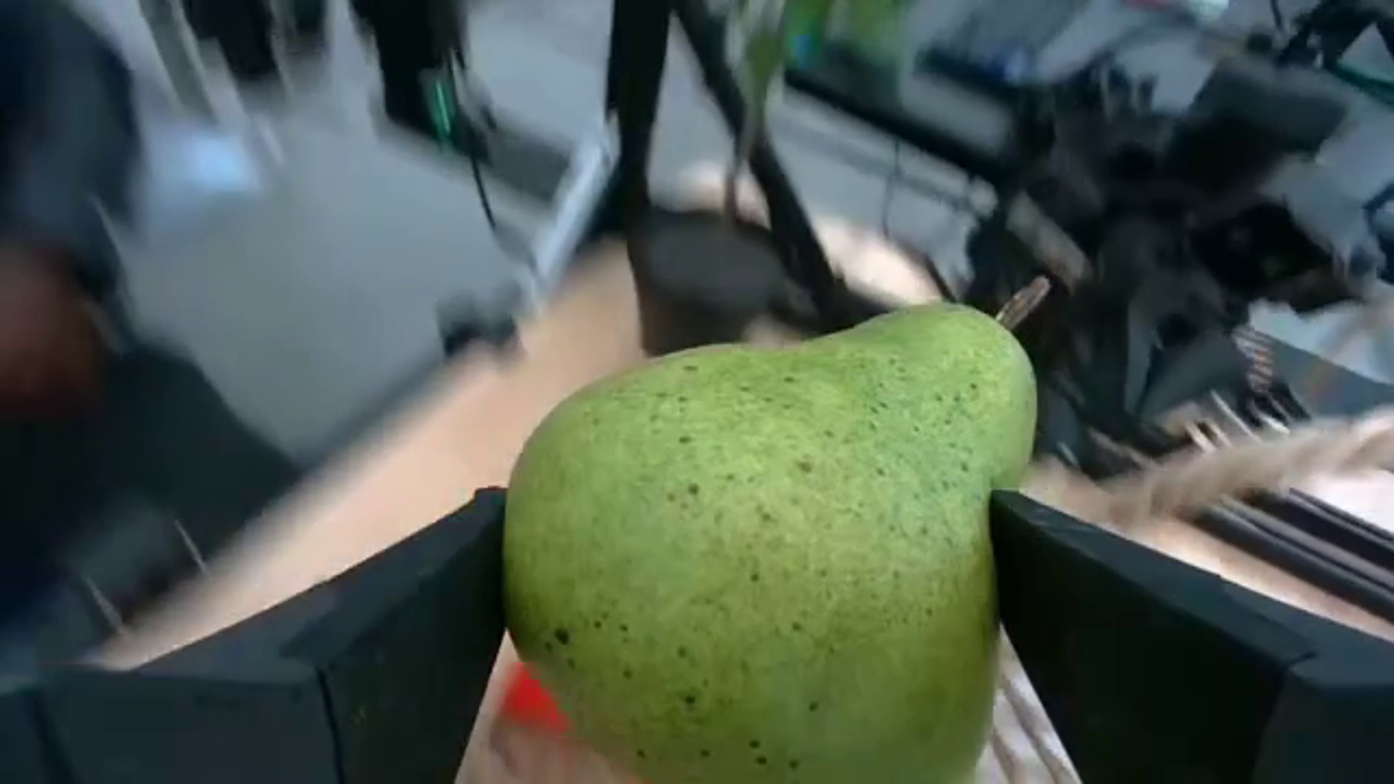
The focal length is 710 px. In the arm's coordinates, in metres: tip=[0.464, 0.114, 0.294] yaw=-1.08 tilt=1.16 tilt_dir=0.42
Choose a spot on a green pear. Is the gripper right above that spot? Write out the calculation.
Green pear: at (774, 547)
Going straight down, the gripper lands at: (760, 517)
Offset right in the picture ≈ -0.005 m
Offset up in the picture ≈ -0.018 m
Picture right, in the arm's axes = (cos(yaw), sin(yaw)) = (cos(-1.08), sin(-1.08)) = (0.471, -0.882)
Picture up, in the arm's axes = (-sin(yaw), cos(yaw)) = (0.882, 0.471)
Move = offset right * picture right + offset up * picture up = -0.005 * (0.471, -0.882) + (-0.018) * (0.882, 0.471) = (-0.018, -0.004) m
Target = tip + move = (0.464, 0.114) + (-0.018, -0.004) = (0.446, 0.110) m
Length of the move = sqrt((-0.018)^2 + (-0.004)^2) = 0.018 m
Lined up (within 0.02 m)? 0.018 < 0.02, so yes
